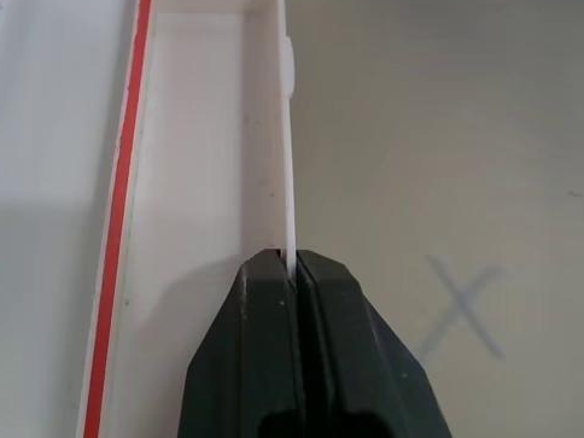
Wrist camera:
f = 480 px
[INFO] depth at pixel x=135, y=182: 0.11 metres.
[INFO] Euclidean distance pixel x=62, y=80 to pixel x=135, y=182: 0.04 metres.
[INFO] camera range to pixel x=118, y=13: 0.13 metres.
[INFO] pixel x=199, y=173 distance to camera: 0.12 metres.
